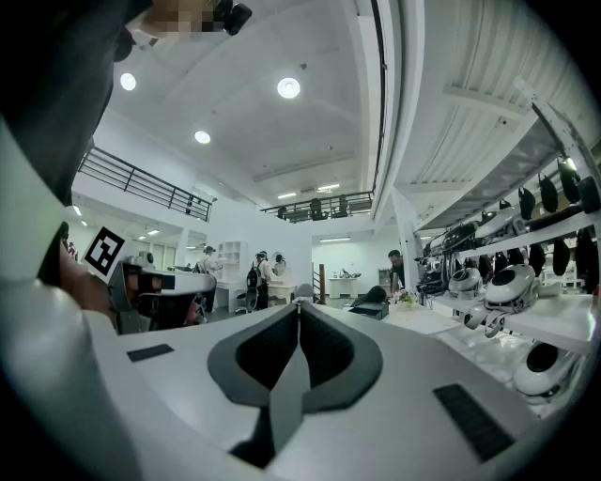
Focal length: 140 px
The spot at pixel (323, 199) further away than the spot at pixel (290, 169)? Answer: no
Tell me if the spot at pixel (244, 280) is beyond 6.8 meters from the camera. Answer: no
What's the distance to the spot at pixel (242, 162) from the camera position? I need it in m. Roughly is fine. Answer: 5.5 meters
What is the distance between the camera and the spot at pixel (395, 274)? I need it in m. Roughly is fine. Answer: 2.1 meters
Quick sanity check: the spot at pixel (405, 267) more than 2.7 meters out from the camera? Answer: no
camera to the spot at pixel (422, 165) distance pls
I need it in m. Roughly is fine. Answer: 1.8 meters
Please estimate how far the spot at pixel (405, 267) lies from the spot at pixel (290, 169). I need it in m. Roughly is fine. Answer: 6.0 meters
